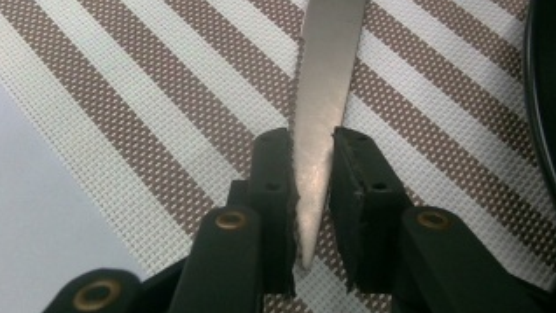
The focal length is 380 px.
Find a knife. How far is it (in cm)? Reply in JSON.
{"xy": [334, 11], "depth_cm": 13.2}
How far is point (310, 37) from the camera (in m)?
0.125
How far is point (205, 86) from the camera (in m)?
0.124
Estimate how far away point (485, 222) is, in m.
0.110
